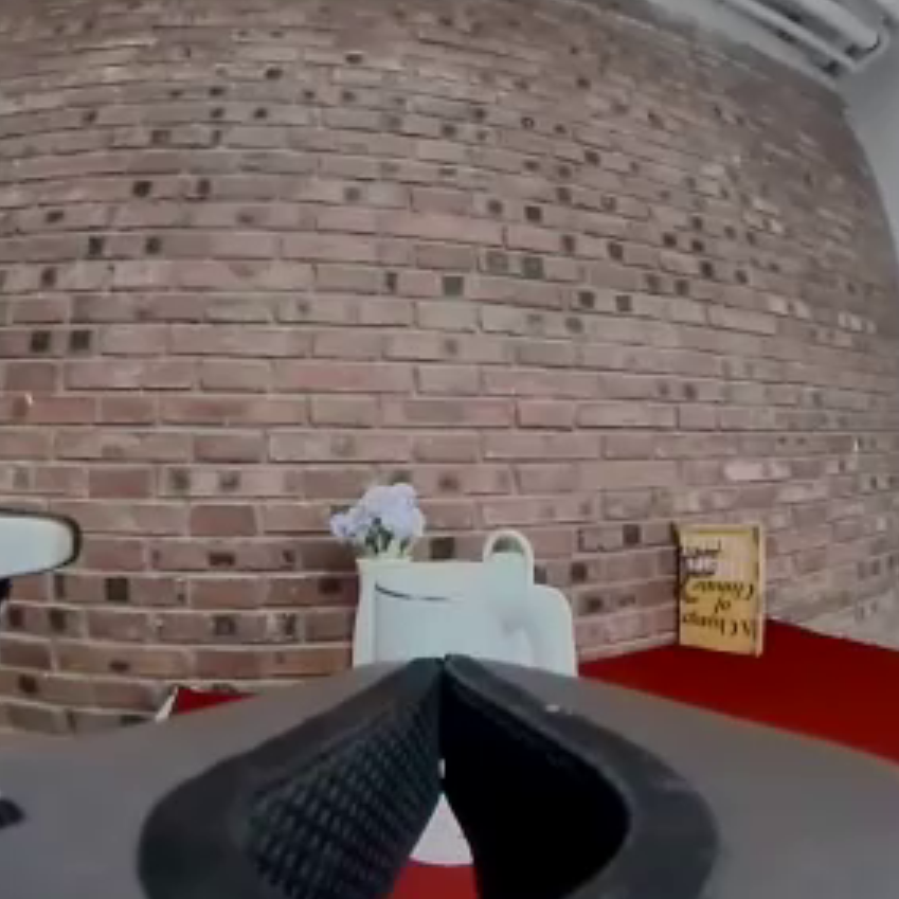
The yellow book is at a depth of 813 millimeters.
